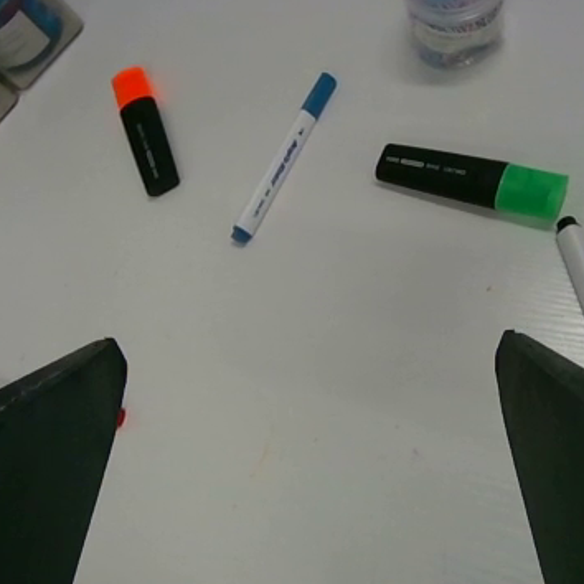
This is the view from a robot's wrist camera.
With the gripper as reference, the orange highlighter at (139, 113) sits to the left.
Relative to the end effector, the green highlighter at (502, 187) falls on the right.
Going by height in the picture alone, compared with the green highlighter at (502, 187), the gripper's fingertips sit lower.
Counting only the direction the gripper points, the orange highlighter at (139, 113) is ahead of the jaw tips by 29 centimetres.
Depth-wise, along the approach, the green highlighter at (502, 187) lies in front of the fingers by 17 centimetres.
